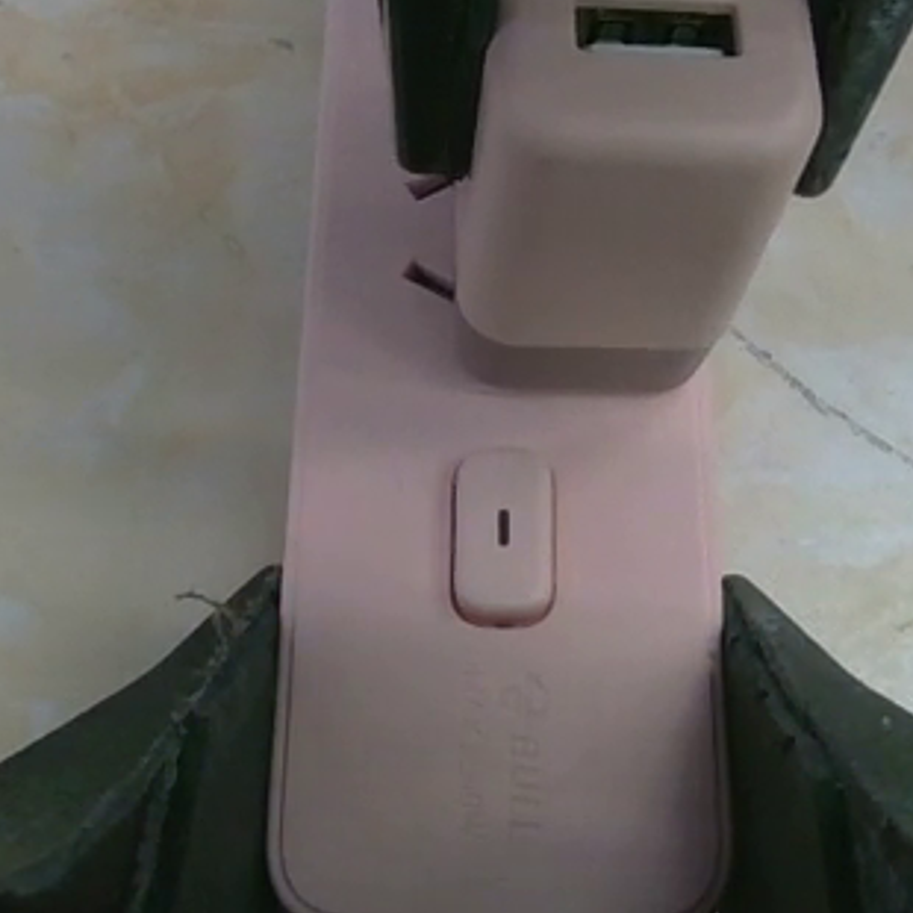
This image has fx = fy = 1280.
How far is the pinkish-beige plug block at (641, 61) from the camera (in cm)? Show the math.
Actual size ≈ 2.5 cm
Edge pixels: (497, 38), (817, 89)
Size in the image = sqrt((817 - 497)^2 + (89 - 38)^2) = 324 px
Depth = focal length * actual size / size in the image = 1280 * 2.5 / 324 = 9.9 cm
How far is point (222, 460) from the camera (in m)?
0.162
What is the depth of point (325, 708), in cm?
11.9
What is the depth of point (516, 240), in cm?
10.8
